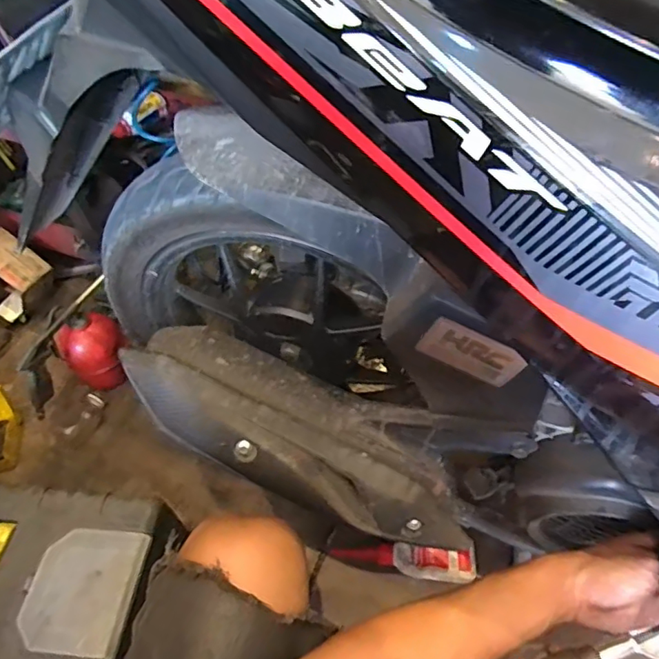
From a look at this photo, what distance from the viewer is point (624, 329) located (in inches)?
9.00

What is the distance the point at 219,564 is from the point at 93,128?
0.455 m

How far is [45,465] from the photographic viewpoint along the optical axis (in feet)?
2.892

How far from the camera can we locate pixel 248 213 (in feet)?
1.545

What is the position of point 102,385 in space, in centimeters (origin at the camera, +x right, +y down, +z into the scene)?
(-40.3, 10.0, 94.5)

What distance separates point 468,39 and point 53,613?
0.641 m

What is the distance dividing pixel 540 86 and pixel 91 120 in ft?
1.601

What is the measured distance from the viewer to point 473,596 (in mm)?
416

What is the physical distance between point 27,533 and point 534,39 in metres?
0.696

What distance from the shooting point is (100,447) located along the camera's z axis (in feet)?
2.993

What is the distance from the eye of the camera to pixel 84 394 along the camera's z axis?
0.931 m

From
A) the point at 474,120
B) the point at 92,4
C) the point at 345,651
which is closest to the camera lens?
the point at 474,120

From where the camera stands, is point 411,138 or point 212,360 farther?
point 212,360

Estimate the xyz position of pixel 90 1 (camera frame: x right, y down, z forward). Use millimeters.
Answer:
(-144, -198, 321)

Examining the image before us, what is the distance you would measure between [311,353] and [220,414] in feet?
0.550

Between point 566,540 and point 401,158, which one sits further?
point 566,540

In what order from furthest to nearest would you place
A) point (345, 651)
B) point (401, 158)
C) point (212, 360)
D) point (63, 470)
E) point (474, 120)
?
1. point (63, 470)
2. point (212, 360)
3. point (345, 651)
4. point (401, 158)
5. point (474, 120)

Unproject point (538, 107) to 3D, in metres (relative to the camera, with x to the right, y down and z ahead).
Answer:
(0.075, -0.079, 0.191)

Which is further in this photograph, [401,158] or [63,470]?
[63,470]

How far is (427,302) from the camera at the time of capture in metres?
0.401

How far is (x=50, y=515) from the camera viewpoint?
0.634 meters

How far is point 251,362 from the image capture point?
20.69 inches

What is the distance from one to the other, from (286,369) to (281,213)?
0.170 metres
